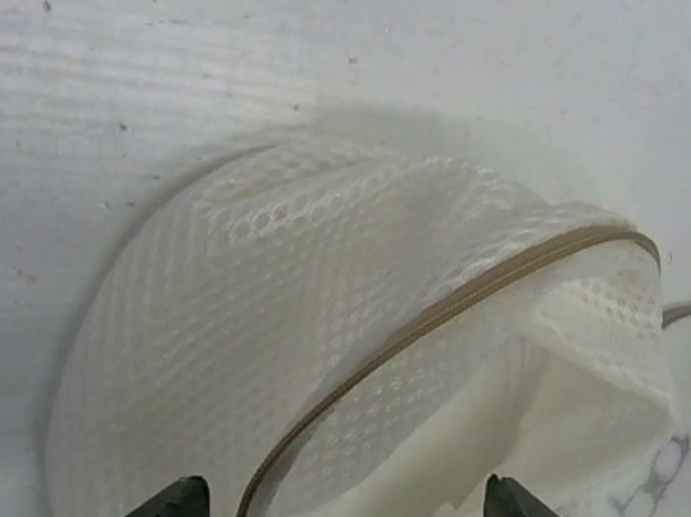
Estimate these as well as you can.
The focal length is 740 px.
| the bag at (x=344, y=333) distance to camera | 192 millimetres. |
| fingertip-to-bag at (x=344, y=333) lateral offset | 5 millimetres left. |
